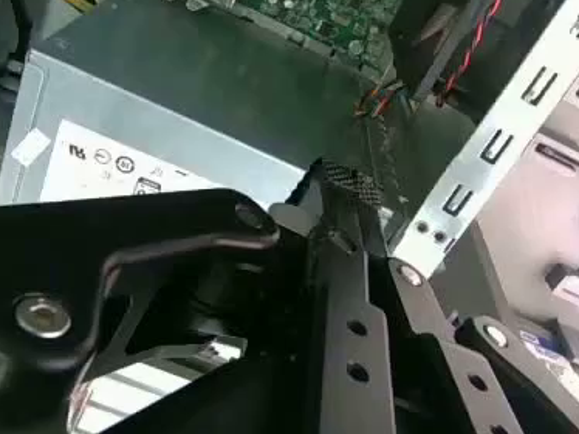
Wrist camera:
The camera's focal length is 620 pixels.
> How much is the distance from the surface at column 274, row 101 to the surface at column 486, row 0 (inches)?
4.0 inches
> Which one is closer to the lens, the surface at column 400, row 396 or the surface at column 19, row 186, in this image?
The surface at column 400, row 396
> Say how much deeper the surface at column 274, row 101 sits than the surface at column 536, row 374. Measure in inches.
5.7 inches
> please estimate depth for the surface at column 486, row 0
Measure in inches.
7.0 inches
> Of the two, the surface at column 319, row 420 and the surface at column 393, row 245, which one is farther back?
The surface at column 393, row 245
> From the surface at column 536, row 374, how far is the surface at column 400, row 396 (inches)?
1.1 inches
